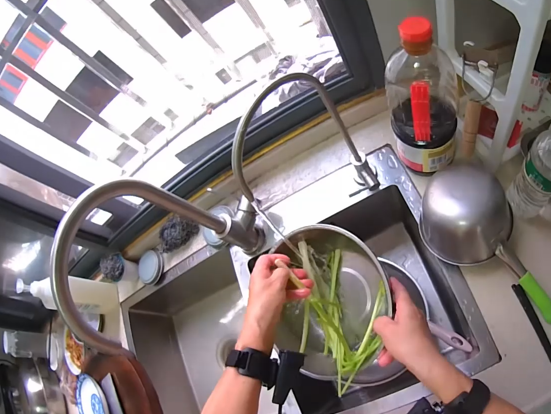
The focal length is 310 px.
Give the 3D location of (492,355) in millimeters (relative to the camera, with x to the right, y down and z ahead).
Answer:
(304, 209, 320)

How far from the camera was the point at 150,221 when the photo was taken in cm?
64.8

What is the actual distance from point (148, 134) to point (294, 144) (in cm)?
48.9

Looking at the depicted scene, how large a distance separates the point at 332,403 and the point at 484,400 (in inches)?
14.02

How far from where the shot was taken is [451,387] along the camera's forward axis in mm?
246

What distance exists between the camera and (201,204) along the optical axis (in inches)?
25.76

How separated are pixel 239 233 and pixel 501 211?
1.364 ft

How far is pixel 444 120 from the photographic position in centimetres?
37.7

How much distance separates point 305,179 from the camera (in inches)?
22.38

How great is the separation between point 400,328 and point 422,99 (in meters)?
0.27

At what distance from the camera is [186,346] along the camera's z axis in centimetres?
75.9

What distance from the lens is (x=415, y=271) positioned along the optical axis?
0.57 metres

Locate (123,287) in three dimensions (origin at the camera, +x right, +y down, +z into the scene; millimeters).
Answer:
(-401, 188, 706)

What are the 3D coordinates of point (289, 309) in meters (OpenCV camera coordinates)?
(0.022, 0.174, 0.507)

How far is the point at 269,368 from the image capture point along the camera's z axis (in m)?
0.34

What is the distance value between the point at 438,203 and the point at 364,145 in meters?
0.21

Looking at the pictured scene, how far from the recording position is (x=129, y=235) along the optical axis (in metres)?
0.67

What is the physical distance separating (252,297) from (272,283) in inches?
1.32
